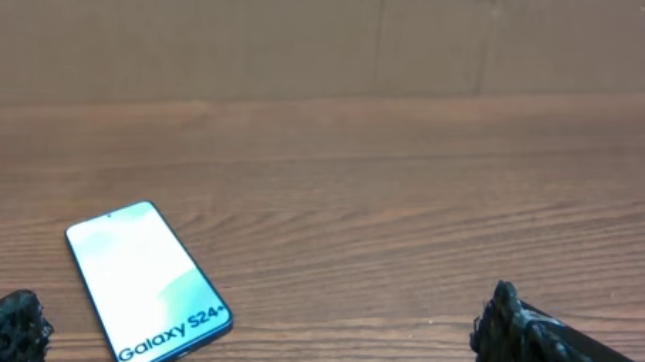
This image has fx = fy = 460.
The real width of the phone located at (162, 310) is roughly 7.3 cm.
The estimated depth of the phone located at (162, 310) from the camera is 30.0 cm.
